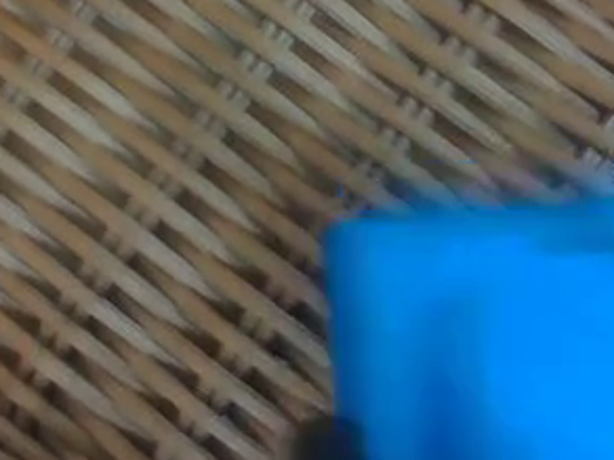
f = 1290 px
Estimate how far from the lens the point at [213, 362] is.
I'd estimate 18 cm.
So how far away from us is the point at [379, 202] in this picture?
Around 18 cm.
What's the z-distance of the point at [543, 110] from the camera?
The point at [543, 110] sits about 18 cm away.
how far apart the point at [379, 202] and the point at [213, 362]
Somewhere around 3 cm.
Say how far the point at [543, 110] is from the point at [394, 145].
Approximately 2 cm.
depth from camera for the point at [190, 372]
Roughly 18 cm from the viewpoint.
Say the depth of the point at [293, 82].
The point at [293, 82] sits about 19 cm away.
